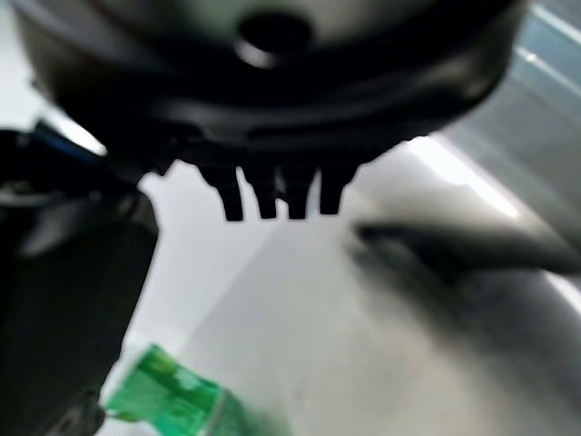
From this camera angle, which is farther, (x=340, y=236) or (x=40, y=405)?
(x=340, y=236)

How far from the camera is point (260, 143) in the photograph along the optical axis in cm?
6.5

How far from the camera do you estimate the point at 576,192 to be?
0.386ft

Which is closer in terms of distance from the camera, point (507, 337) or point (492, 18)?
point (492, 18)

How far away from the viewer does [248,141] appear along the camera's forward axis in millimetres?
64

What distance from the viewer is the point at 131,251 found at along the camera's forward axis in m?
0.066

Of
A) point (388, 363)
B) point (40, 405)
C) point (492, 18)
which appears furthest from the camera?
point (388, 363)

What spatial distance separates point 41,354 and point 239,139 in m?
0.066

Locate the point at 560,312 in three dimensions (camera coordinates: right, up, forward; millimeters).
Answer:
(111, -35, 111)

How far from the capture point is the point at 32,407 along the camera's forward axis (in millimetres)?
63

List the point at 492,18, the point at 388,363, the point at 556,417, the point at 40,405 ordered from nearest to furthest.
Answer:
the point at 492,18 → the point at 40,405 → the point at 556,417 → the point at 388,363

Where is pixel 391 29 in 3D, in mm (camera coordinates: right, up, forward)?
(15, 30, 41)

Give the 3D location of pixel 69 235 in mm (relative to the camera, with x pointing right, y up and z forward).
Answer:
(-43, -2, 54)

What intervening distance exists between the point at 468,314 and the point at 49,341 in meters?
0.152

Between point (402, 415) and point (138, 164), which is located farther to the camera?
point (402, 415)

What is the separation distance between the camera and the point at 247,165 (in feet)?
0.253

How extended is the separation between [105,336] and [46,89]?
0.193ft

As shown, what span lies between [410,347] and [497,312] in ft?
0.136

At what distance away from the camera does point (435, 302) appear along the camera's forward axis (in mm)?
136

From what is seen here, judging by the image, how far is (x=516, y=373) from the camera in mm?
111

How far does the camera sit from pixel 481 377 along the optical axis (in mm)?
117
